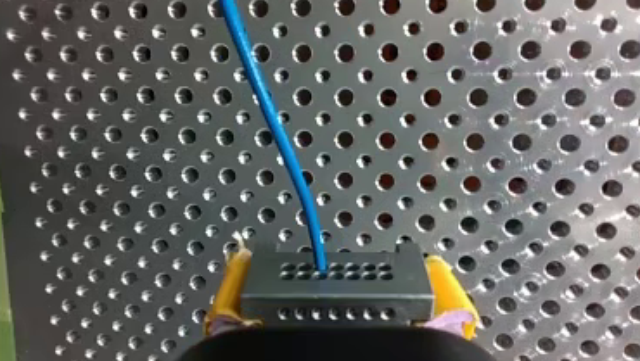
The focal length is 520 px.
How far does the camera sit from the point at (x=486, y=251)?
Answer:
Roughly 25.1 centimetres.
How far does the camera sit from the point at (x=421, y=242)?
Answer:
Roughly 25.5 centimetres.
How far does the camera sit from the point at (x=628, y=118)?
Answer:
Roughly 22.5 centimetres.
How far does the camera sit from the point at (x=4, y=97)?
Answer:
Roughly 28.0 centimetres.
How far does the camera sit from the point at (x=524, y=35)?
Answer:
Roughly 22.5 centimetres.
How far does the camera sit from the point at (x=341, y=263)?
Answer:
Roughly 11.8 centimetres.
